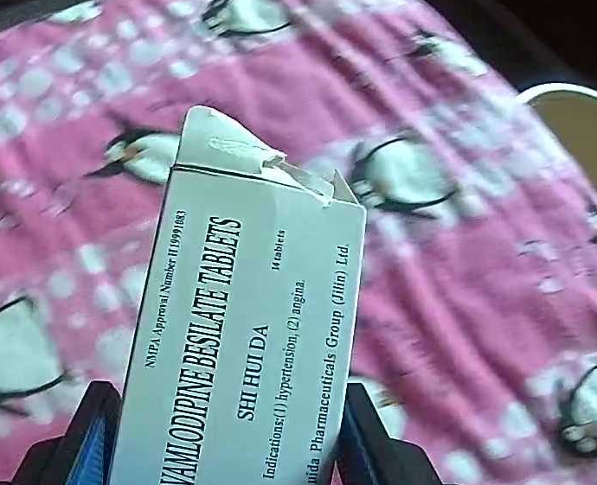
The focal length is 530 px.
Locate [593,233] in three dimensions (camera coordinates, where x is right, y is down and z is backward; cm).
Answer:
(15.5, -0.6, -24.9)

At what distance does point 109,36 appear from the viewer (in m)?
0.275

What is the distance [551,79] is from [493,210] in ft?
3.623

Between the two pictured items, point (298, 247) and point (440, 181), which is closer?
point (298, 247)

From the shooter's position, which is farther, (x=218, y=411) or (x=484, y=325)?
(x=484, y=325)

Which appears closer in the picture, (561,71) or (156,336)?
(156,336)

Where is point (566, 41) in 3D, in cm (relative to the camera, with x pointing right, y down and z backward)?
(64.1, -47.1, -108.3)

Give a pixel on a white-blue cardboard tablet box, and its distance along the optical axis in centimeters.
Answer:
(234, 398), 10.2 centimeters

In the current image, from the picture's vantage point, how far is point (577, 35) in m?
1.046

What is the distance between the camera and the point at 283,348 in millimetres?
107

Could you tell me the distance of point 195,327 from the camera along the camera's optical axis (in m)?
0.105

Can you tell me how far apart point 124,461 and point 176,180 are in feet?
0.198

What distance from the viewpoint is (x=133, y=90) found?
25.6 centimetres

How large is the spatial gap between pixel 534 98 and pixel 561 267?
24.8cm

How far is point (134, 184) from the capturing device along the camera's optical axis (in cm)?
22.9

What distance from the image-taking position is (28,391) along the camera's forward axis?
178 mm

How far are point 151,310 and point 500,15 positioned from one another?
1.370m

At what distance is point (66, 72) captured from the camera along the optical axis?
0.259 metres
